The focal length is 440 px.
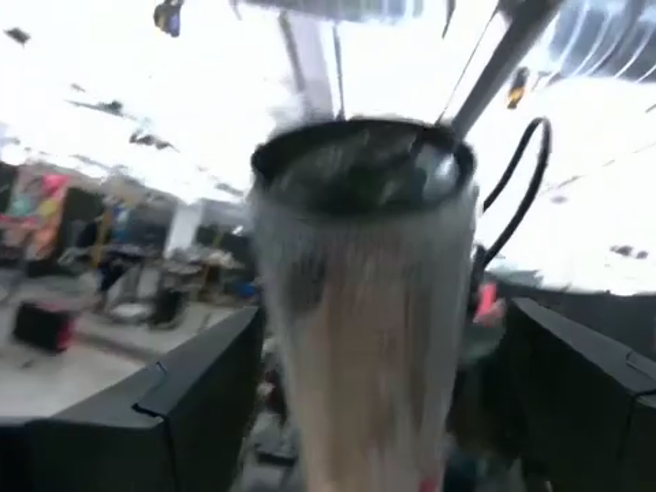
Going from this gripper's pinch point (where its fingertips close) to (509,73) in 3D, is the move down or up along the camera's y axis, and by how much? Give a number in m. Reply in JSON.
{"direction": "up", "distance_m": 0.794}

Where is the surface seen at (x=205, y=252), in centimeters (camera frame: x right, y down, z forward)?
(-141.5, 7.2, 515.1)

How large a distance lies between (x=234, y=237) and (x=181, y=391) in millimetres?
5254

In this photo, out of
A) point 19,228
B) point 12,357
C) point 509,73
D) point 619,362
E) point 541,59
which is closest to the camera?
point 619,362

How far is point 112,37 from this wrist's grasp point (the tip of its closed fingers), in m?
4.401

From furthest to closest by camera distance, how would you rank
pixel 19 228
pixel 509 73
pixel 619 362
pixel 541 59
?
pixel 19 228, pixel 541 59, pixel 509 73, pixel 619 362

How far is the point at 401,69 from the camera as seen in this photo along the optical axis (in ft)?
11.123

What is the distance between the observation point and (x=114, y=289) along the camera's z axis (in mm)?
4985

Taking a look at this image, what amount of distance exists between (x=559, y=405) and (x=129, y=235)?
5.416 meters

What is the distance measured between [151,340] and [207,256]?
3.713 feet

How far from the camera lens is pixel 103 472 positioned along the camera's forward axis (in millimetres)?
45

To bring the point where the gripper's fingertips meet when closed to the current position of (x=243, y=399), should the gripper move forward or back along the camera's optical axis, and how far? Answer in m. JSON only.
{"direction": "back", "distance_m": 0.021}

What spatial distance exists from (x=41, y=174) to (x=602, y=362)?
5712mm

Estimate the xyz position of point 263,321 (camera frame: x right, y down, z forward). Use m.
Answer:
(-0.015, 0.018, 0.102)

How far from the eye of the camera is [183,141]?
4936 mm

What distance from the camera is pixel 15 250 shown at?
478.7 cm

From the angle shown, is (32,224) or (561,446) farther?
(32,224)

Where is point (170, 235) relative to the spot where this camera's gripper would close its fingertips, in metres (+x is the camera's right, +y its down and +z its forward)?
(-1.814, -0.137, 4.969)

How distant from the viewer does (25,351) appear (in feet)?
12.519

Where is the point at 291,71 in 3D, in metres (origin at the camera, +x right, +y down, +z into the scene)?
(-0.315, -1.524, 3.880)

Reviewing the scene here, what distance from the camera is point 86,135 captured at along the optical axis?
15.617 ft

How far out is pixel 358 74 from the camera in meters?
3.602

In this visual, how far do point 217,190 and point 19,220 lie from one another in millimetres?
2112

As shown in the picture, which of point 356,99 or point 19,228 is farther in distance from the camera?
point 19,228

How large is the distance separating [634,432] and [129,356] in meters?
4.866

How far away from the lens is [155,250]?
199.02 inches

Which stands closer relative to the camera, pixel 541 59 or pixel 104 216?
pixel 541 59
